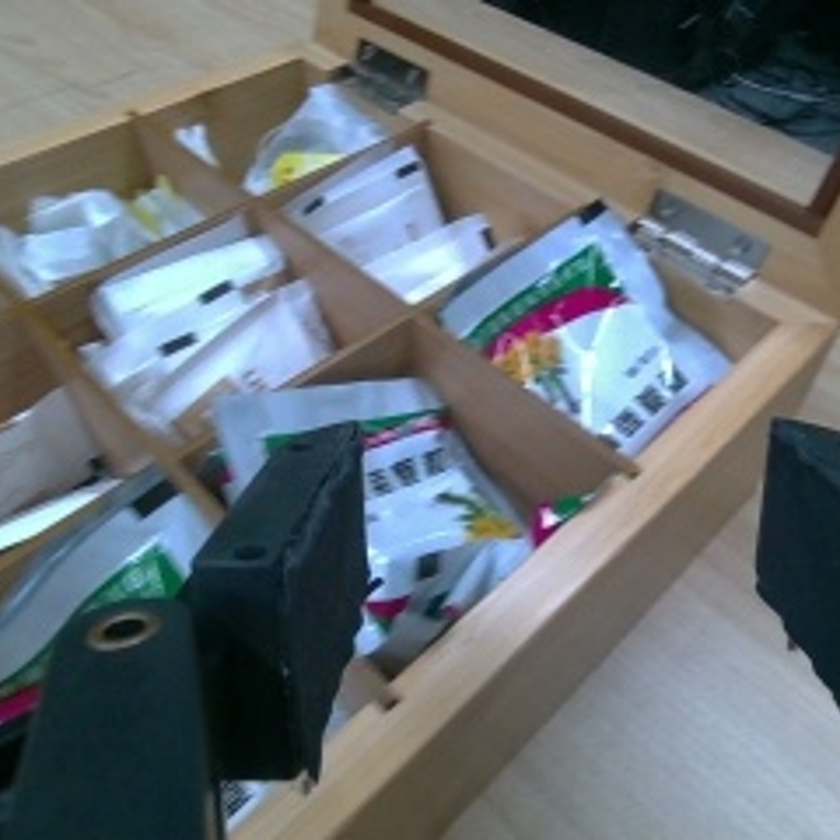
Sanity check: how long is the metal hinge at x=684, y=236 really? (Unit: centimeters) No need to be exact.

about 4 cm

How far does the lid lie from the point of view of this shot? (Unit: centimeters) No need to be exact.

about 23 cm

